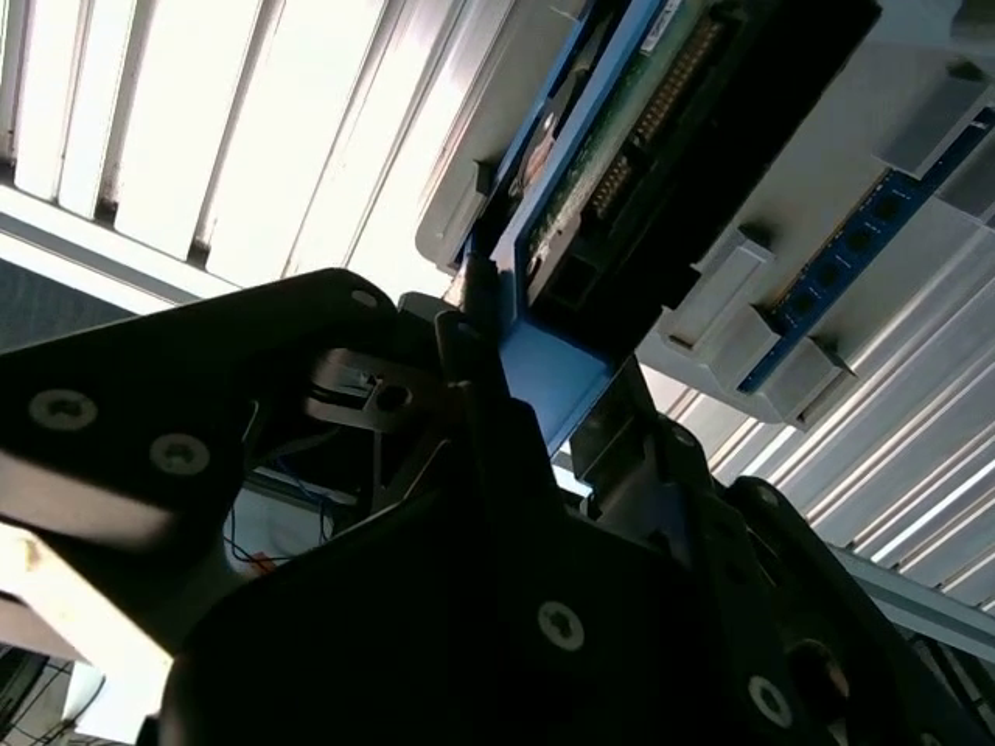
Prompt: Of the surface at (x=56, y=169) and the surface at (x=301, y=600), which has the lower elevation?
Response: surface at (x=56, y=169)

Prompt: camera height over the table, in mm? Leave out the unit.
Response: 253

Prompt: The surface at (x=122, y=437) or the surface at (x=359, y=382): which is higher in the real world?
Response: surface at (x=122, y=437)

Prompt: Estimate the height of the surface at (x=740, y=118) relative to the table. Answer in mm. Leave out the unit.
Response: 152

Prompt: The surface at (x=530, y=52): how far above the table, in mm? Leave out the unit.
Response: 0

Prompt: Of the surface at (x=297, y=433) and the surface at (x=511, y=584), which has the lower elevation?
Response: surface at (x=297, y=433)

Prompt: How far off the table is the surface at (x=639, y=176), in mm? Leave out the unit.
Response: 150

